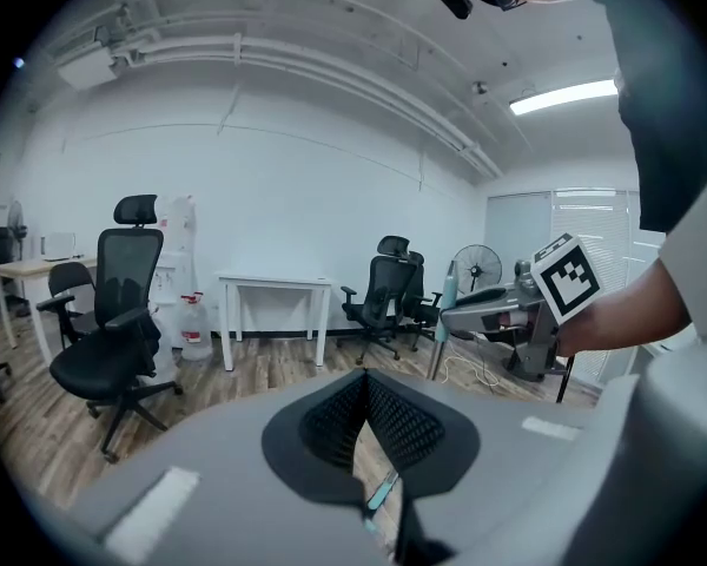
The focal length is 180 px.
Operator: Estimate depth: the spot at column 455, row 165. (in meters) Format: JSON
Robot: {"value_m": 2.33}
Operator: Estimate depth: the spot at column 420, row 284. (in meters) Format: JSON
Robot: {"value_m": 2.26}
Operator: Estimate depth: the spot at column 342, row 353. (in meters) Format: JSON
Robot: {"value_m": 1.68}
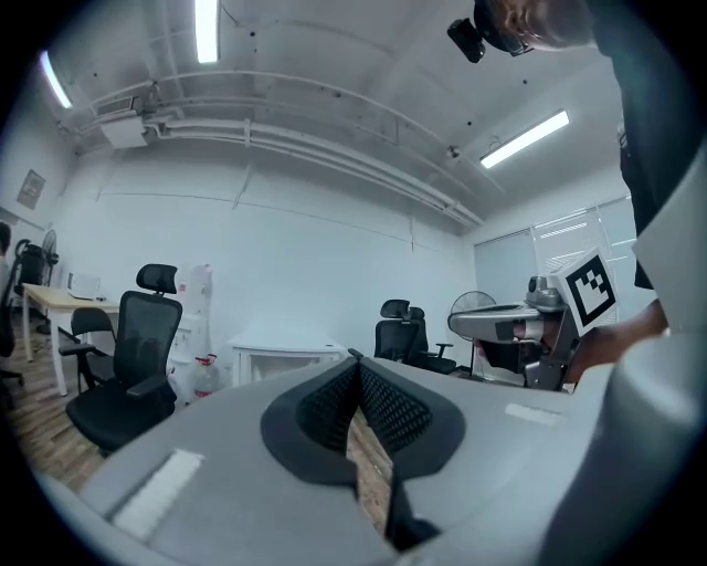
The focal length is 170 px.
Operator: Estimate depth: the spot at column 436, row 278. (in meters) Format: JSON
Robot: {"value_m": 2.50}
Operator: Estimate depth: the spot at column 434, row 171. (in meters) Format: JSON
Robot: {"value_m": 2.46}
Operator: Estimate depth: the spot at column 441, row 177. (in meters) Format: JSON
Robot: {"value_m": 2.48}
